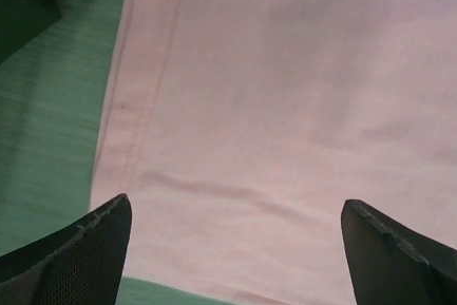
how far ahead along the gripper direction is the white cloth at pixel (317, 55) 0.105 metres from the fingertips.
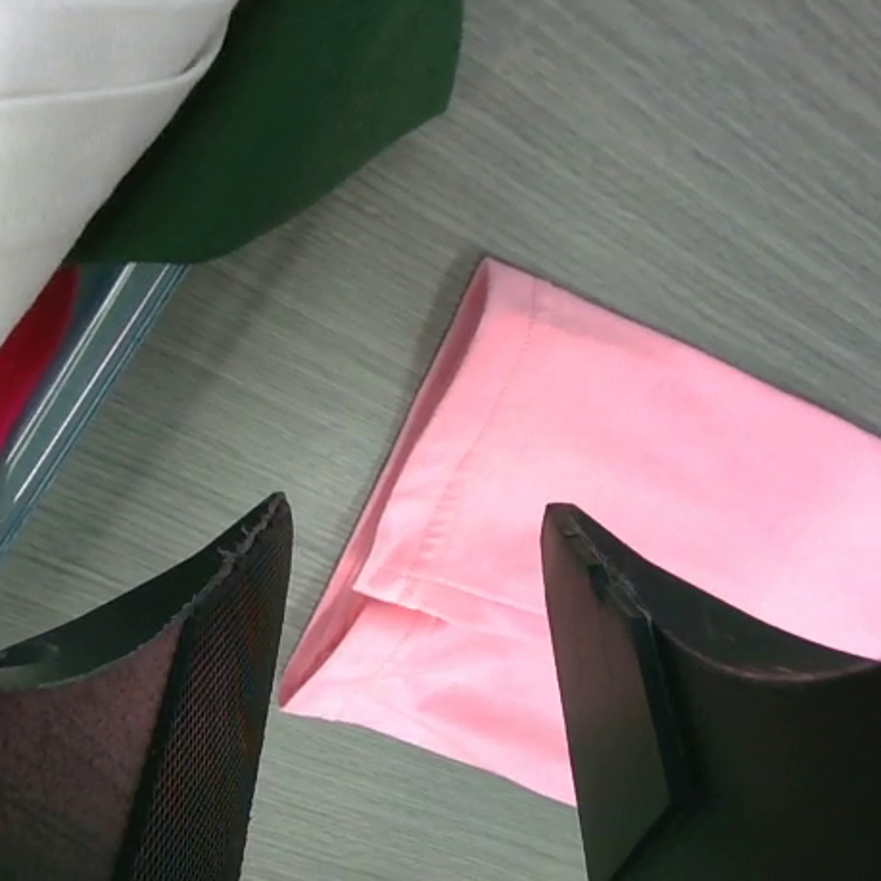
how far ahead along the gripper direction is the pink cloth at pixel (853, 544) 0.068 metres from the fingertips.
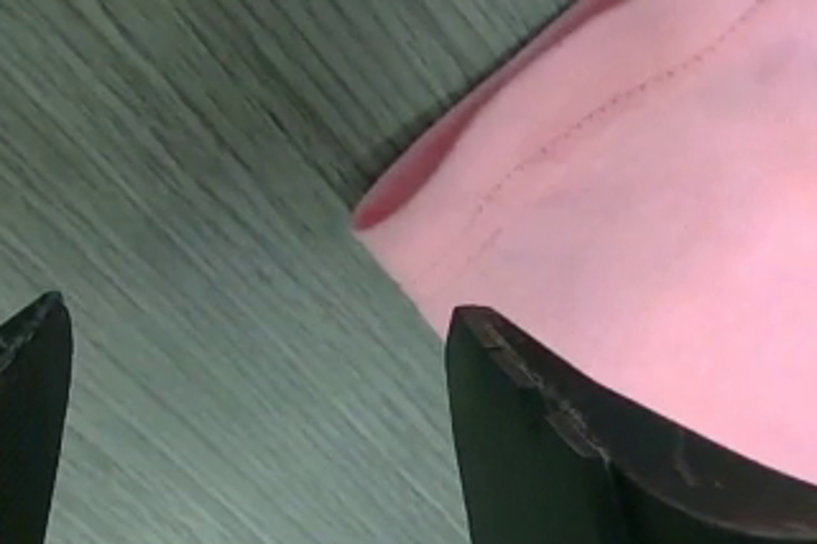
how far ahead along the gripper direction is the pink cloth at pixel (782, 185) 0.041 metres from the fingertips.
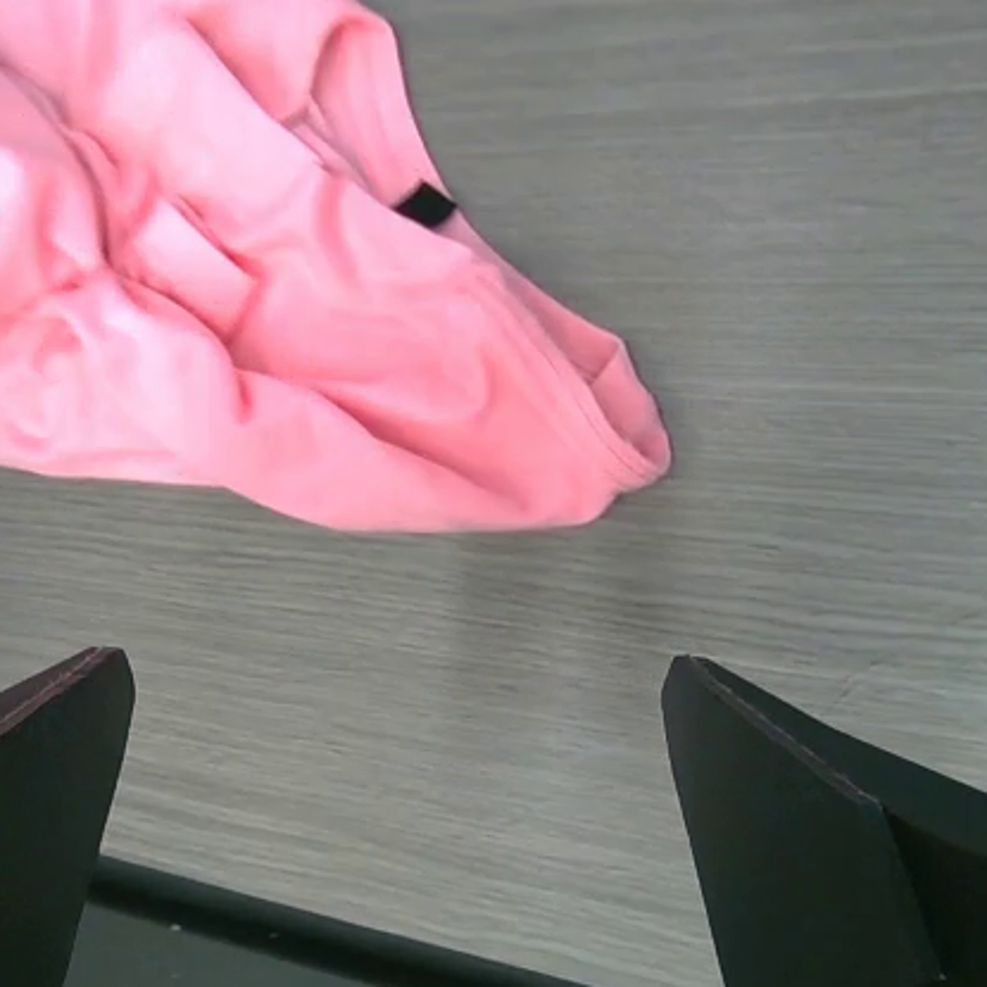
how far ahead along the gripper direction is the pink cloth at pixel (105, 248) 0.212 metres from the fingertips.
